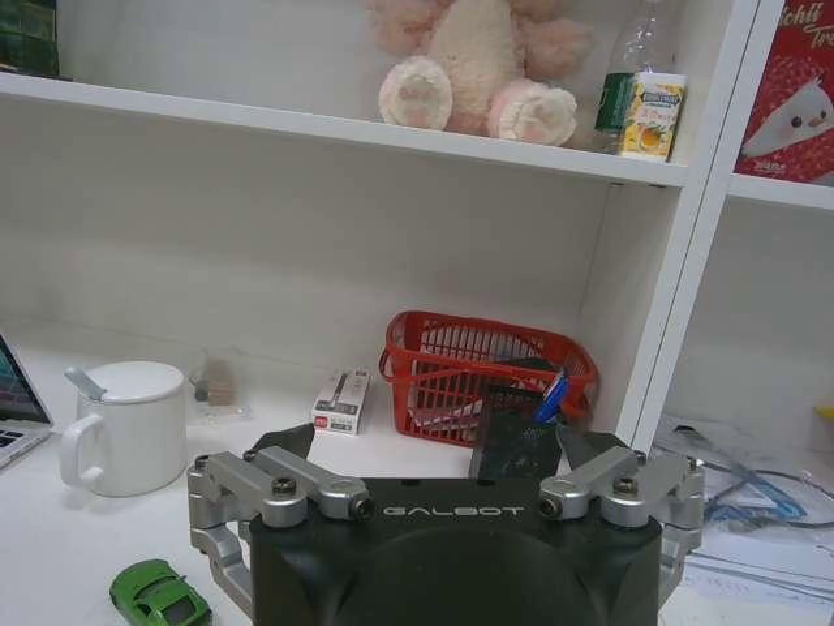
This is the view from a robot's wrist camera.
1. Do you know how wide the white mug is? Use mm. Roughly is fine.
Around 95 mm, I'd say.
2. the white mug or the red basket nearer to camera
The white mug is closer to the camera.
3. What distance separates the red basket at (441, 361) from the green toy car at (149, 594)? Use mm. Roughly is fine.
My estimate is 337 mm.
